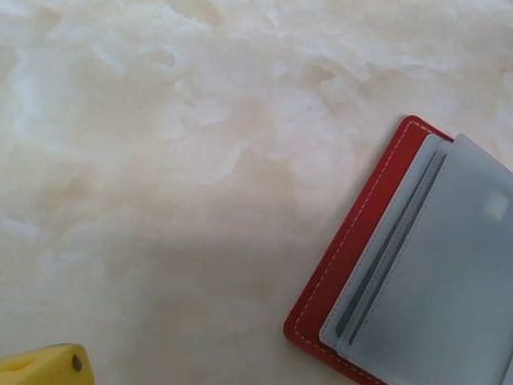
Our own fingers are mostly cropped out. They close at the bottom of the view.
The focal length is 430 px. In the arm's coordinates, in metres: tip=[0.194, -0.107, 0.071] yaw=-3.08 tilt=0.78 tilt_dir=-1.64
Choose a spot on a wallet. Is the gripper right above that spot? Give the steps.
Wallet: pixel (456, 269)
Where the gripper would land: (283, 363)
Error right in the picture ≈ 0.066 m
Error up in the picture ≈ 0.034 m
Picture right, in the arm's axes = (cos(yaw), sin(yaw)) = (cos(-3.08), sin(-3.08)) = (-0.998, -0.062)
Picture up, in the arm's axes = (-sin(yaw), cos(yaw)) = (0.062, -0.998)
Move = error right × picture right + error up × picture up = 0.066 × (-0.998, -0.062) + 0.034 × (0.062, -0.998) = (-0.064, -0.038) m
New position = tip + move = (0.194, -0.107) + (-0.064, -0.038) = (0.130, -0.145) m
Length of the move = √((-0.064)² + (-0.038)²) = 0.074 m
Lined up (within 0.02 m)? 0.074 ≥ 0.02, so no
